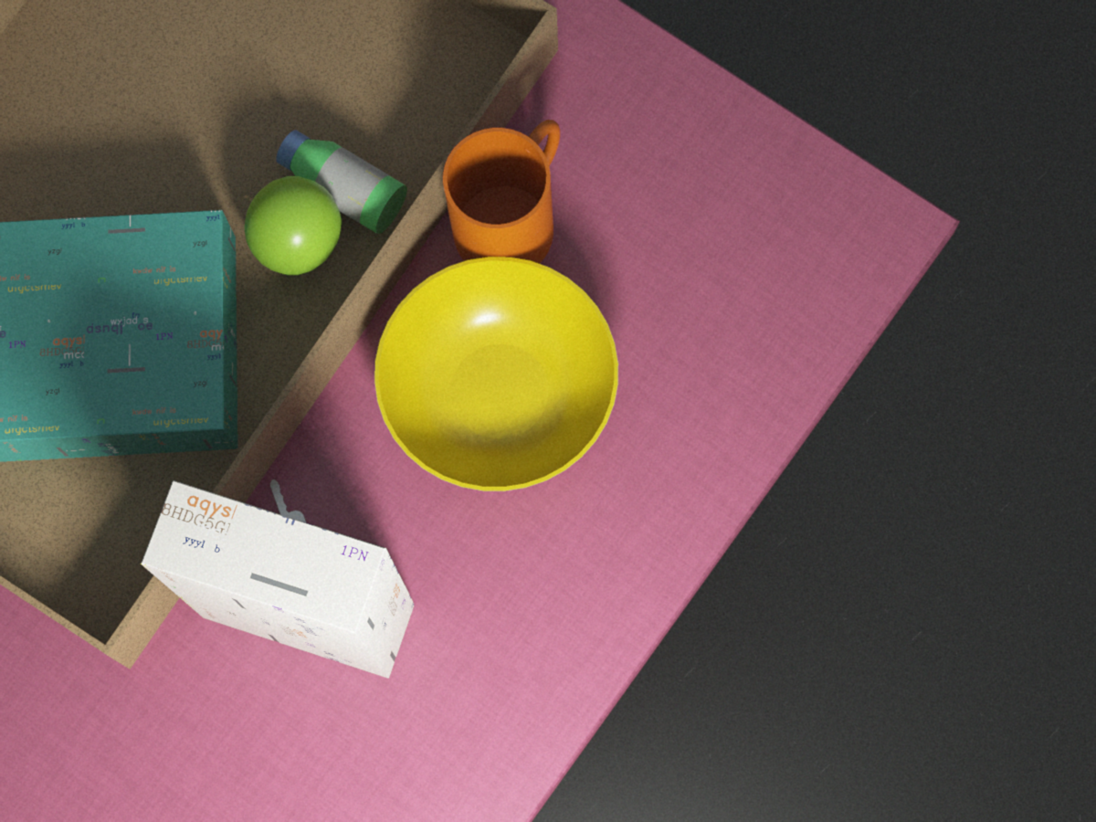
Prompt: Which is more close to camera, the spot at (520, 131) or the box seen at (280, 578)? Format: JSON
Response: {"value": "box seen at (280, 578)"}

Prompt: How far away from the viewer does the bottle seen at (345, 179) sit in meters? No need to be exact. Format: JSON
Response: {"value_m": 1.6}

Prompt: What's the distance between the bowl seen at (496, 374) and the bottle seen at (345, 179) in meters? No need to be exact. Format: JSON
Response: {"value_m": 0.2}

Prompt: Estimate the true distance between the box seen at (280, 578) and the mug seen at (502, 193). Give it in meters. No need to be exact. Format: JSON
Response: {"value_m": 0.4}

